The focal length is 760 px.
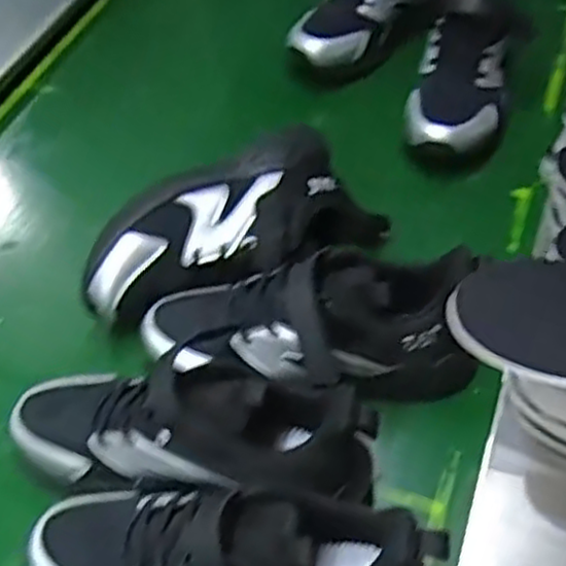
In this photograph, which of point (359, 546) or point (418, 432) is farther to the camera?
point (418, 432)

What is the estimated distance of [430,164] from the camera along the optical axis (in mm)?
722

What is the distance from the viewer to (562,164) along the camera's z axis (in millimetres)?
589

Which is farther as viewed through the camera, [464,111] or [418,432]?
[464,111]

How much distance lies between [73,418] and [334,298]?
0.198m

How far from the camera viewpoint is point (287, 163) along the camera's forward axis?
2.097ft

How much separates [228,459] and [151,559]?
0.074m

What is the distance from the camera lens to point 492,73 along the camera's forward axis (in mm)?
737

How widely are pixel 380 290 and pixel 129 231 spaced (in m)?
0.194

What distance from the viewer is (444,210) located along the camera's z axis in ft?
2.517

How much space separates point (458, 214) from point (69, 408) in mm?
429

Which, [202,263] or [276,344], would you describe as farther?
[202,263]

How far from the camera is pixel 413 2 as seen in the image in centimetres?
82.4

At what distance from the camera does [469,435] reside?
1.812 feet

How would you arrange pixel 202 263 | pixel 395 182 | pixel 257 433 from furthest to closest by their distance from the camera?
pixel 395 182, pixel 202 263, pixel 257 433

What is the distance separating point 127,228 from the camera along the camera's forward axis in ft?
1.891

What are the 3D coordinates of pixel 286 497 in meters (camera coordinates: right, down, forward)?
(0.002, 0.124, 0.428)

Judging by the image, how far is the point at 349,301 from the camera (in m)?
0.516

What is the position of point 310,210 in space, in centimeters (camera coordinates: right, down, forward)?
(2.3, -5.8, 64.1)

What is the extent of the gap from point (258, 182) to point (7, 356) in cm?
24.9

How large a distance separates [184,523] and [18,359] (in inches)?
10.46

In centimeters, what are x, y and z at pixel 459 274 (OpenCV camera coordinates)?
(11.9, -0.5, 51.2)

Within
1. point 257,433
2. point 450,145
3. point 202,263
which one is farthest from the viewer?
point 450,145
